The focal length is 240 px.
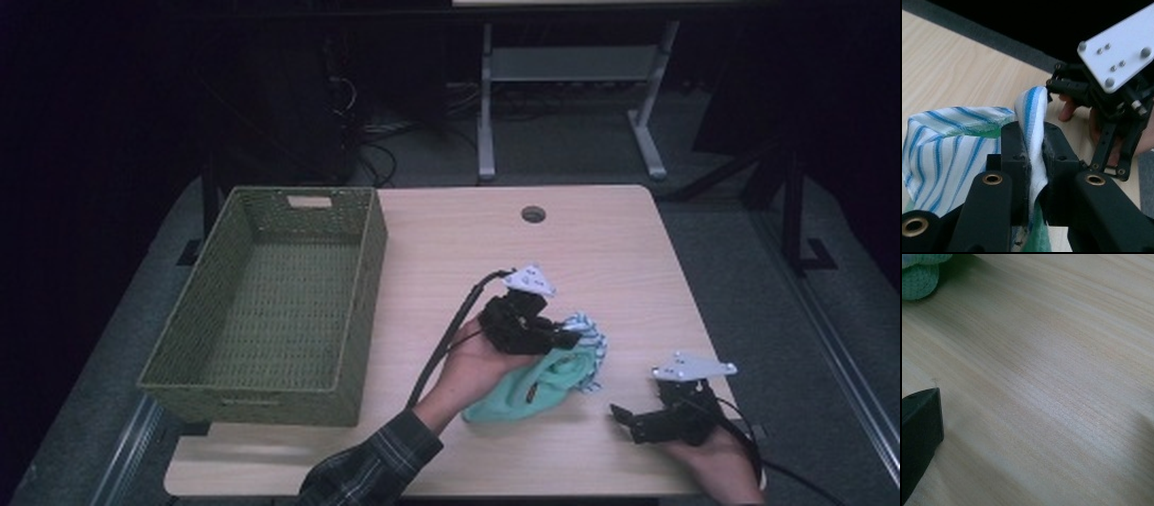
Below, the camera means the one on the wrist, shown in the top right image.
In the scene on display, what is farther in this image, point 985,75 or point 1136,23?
point 985,75

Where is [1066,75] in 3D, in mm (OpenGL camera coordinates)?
(43, 58, -278)

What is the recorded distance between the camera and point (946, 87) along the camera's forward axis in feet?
0.94

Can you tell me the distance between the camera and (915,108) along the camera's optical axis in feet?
0.83

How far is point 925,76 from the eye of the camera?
0.29 metres

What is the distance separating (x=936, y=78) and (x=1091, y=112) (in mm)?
198

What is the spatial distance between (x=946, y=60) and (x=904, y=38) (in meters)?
0.07

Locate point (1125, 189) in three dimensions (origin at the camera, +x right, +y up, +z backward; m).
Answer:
(0.110, -0.073, -0.281)

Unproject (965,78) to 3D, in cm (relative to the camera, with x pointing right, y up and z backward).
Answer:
(-8.3, 6.2, -30.8)

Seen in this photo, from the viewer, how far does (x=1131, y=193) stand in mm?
281

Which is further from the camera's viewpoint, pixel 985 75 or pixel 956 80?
pixel 985 75

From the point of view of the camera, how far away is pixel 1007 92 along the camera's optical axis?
318 millimetres

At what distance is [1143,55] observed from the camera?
180mm

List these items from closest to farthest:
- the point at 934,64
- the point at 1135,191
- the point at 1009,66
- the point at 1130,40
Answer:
the point at 1130,40 < the point at 1135,191 < the point at 934,64 < the point at 1009,66

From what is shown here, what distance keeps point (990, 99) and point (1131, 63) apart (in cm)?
17.1

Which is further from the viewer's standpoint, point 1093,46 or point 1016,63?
point 1016,63

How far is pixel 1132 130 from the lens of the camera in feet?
0.74

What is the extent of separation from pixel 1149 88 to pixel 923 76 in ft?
0.81

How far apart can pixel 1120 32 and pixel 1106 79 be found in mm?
42

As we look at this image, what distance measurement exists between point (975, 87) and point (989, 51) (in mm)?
87

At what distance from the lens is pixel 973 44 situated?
0.36 meters

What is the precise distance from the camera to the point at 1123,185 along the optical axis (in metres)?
0.28

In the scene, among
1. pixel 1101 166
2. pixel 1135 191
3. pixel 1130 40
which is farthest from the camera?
pixel 1135 191
